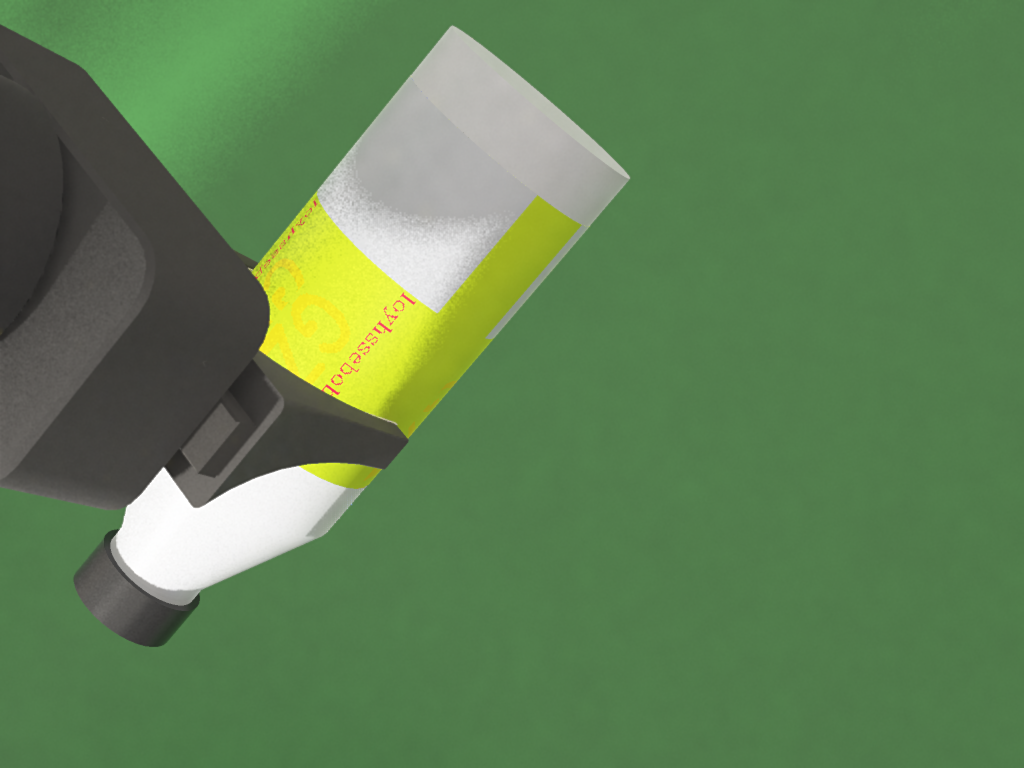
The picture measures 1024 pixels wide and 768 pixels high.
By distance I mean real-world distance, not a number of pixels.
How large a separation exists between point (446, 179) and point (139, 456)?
101 mm

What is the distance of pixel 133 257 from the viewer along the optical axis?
28.8 centimetres

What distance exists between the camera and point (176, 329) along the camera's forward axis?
0.967ft

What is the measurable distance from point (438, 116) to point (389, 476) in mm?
1170

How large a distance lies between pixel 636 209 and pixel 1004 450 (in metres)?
0.406

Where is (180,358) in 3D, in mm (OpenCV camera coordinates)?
(-61, -5, 301)

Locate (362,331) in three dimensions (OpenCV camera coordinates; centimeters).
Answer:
(-3.5, -1.2, 37.9)

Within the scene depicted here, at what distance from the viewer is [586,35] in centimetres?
161.7

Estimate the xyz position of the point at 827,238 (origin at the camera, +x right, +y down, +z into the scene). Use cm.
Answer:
(29.7, -13.7, 154.1)

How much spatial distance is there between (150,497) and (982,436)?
1.196 meters

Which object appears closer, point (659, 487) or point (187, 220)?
point (187, 220)

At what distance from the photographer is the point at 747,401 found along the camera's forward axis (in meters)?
1.511

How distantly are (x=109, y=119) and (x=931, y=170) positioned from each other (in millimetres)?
1310

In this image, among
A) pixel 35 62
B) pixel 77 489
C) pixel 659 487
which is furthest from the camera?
pixel 659 487

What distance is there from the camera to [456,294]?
37.9 centimetres

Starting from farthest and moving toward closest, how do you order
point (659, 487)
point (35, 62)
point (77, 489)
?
point (659, 487)
point (35, 62)
point (77, 489)

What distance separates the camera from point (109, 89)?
1.656 m

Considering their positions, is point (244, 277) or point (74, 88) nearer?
point (244, 277)

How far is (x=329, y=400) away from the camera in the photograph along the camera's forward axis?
0.363 metres

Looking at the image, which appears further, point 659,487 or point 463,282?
point 659,487

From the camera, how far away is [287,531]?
1.306 feet

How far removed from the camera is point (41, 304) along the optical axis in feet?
0.977

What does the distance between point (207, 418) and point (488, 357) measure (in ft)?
4.038
